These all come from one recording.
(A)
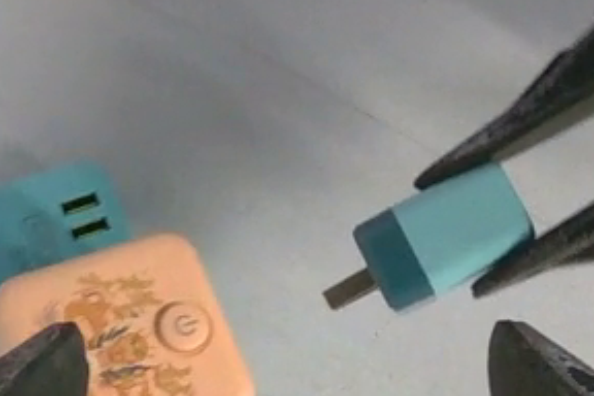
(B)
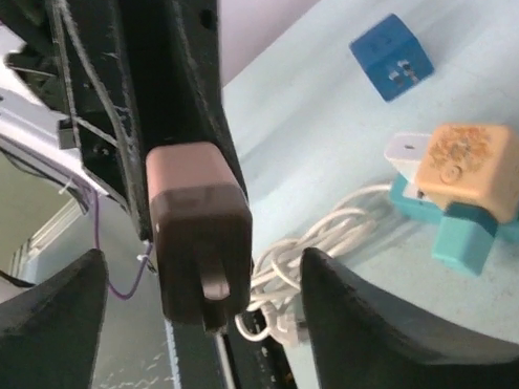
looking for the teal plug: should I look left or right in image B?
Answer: right
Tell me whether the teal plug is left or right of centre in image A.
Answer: right
